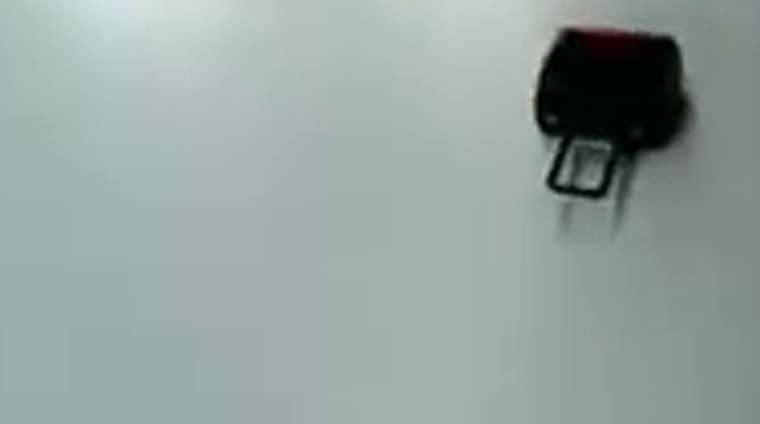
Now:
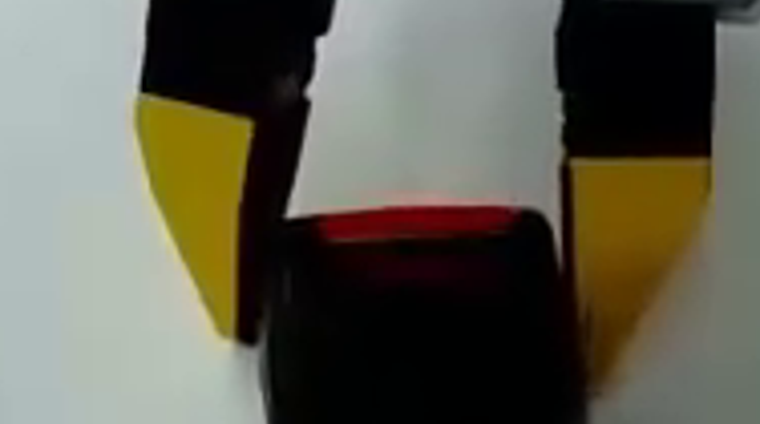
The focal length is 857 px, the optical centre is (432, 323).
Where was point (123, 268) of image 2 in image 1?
[316, 398]
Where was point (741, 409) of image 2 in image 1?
out of view
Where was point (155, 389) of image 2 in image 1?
out of view
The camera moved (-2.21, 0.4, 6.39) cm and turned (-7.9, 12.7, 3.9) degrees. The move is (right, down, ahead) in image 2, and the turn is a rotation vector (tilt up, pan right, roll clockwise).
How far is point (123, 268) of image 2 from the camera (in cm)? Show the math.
In image 1: (316, 398)
Lens distortion: too large to triangulate
Depth by eye ≈ 16.4 cm
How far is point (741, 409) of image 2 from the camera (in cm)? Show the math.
In image 1: out of view, so can't triangulate
Depth by eye ≈ 14.8 cm
